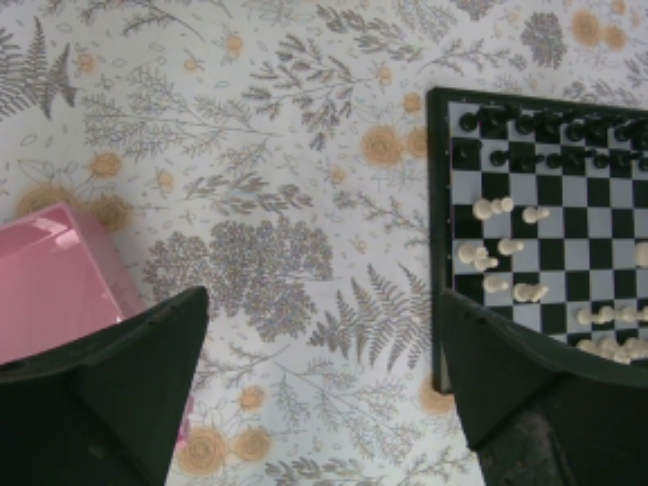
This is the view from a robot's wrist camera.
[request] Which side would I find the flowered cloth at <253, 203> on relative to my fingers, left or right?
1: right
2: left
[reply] 2
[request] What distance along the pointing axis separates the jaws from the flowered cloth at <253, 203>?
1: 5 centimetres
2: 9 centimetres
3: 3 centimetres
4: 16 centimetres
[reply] 4
